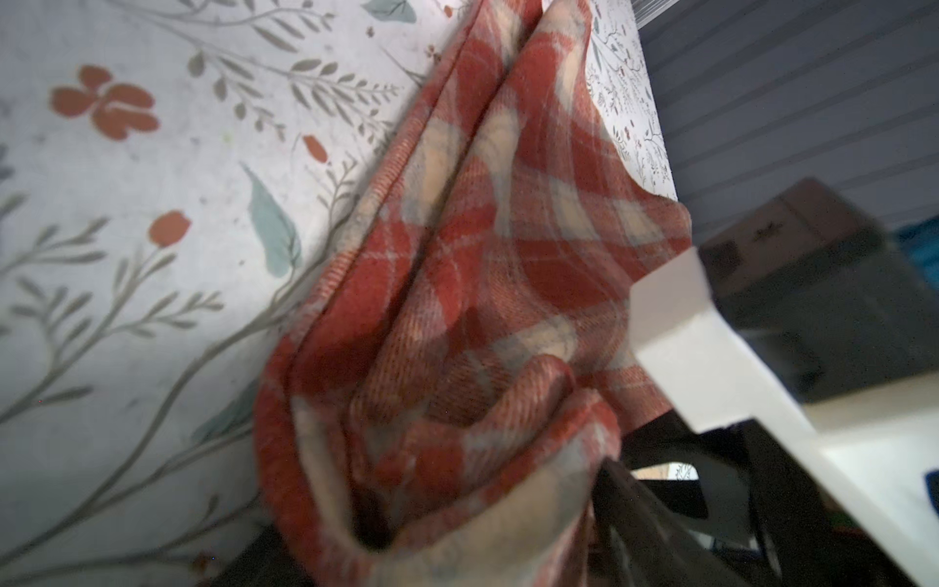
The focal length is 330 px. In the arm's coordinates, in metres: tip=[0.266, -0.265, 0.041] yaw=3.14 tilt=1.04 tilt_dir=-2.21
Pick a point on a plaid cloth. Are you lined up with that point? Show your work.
Plaid cloth: pixel (480, 261)
Where the gripper would land if lowered straight down: (468, 479)
Gap right in the image ≈ 0.026 m
Gap up in the image ≈ 0.076 m
Image right, in the arm's axes = (cos(yaw), sin(yaw)) = (cos(3.14), sin(3.14)) = (-1.000, 0.002)
Image up, in the arm's axes = (-sin(yaw), cos(yaw)) = (-0.002, -1.000)
Move = gap right * image right + gap up * image up = 0.026 * (-1.000, 0.002) + 0.076 * (-0.002, -1.000) = (-0.026, -0.076) m
Goal = tip + move = (0.266, -0.265) + (-0.026, -0.076) = (0.240, -0.341) m
Length of the move = sqrt((-0.026)^2 + (-0.076)^2) = 0.080 m
Lined up (within 0.02 m)? 0.080 >= 0.02, so no
